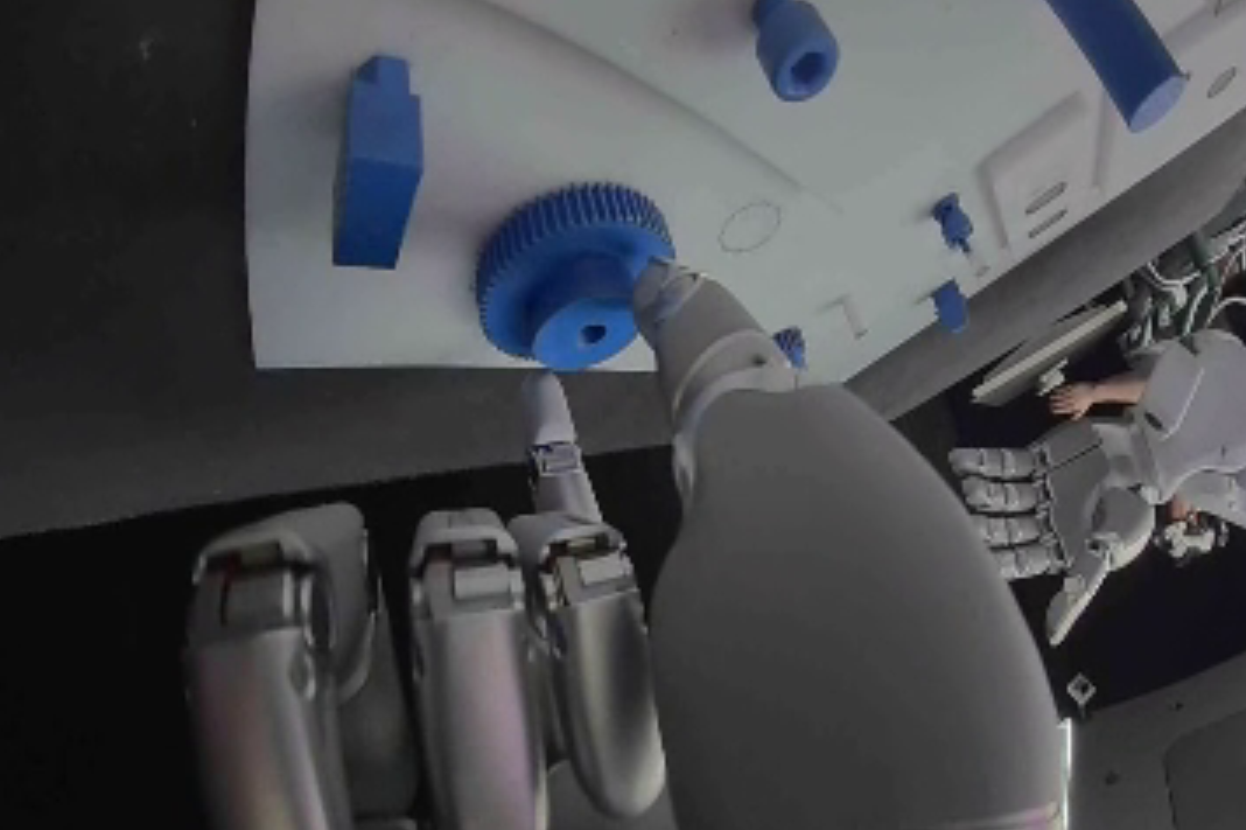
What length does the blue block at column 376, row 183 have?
It's about 0.031m long.

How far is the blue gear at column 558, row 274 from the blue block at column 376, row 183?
My estimate is 0.063m.

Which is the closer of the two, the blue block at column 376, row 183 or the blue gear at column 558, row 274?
The blue block is closest.

